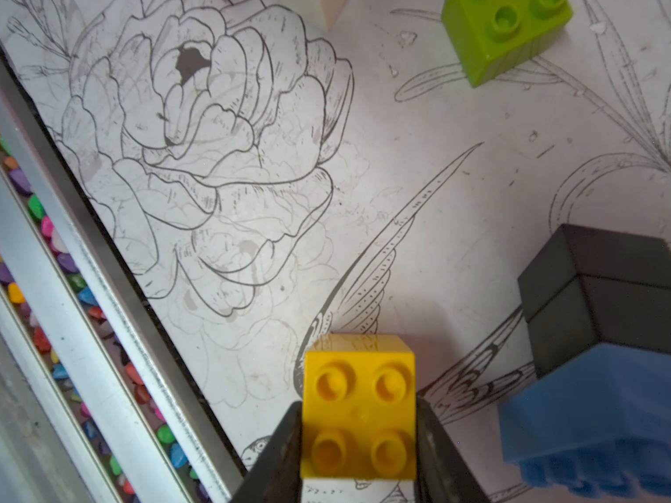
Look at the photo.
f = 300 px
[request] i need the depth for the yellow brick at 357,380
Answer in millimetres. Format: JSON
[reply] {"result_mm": 85}
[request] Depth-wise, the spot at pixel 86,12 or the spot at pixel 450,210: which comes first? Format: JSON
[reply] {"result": "spot at pixel 450,210"}
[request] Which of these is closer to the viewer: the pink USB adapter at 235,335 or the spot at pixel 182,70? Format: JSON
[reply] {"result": null}
